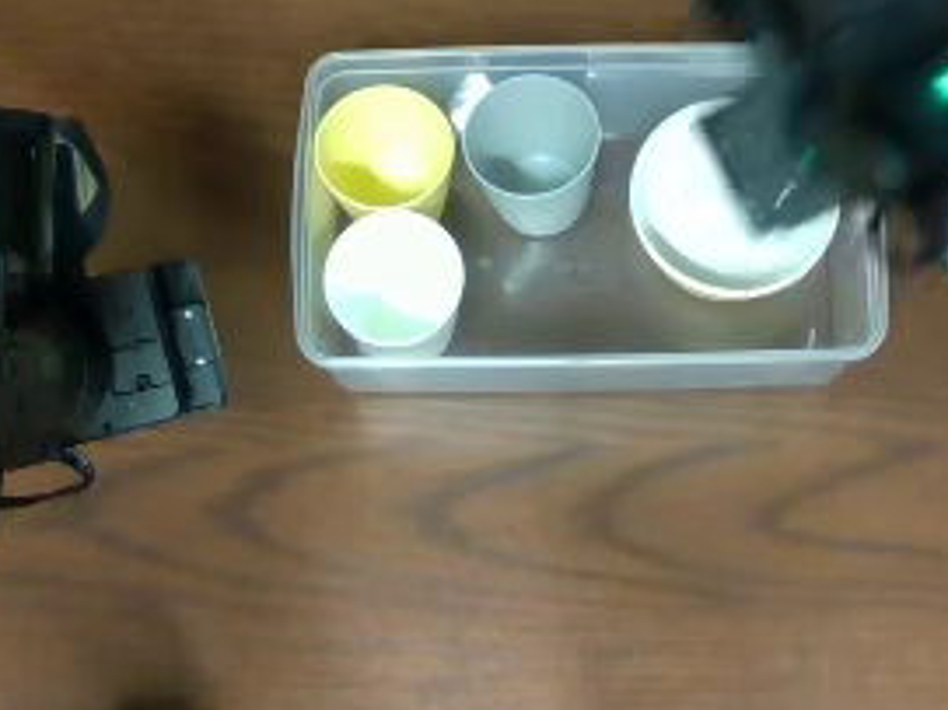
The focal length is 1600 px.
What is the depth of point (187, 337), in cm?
66.8
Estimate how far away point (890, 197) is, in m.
0.556
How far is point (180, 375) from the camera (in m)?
0.657
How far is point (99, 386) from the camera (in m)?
0.629
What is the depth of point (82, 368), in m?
0.607
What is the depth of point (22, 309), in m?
0.596
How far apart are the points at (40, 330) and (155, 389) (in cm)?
7.6
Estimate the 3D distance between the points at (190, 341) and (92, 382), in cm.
5.7
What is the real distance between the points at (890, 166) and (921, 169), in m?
0.012
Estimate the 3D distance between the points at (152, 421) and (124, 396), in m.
0.015
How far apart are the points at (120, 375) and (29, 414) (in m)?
0.134
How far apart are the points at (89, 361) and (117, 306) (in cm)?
3.8
